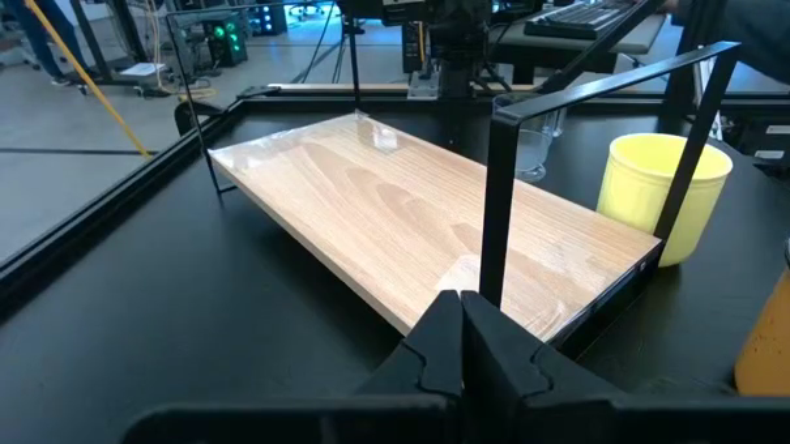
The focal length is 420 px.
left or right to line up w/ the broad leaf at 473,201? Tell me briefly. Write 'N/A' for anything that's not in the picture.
N/A
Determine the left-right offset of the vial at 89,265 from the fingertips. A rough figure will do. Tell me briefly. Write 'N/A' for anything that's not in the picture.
N/A
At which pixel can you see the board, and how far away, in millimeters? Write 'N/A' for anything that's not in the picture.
418,214, 355 millimetres
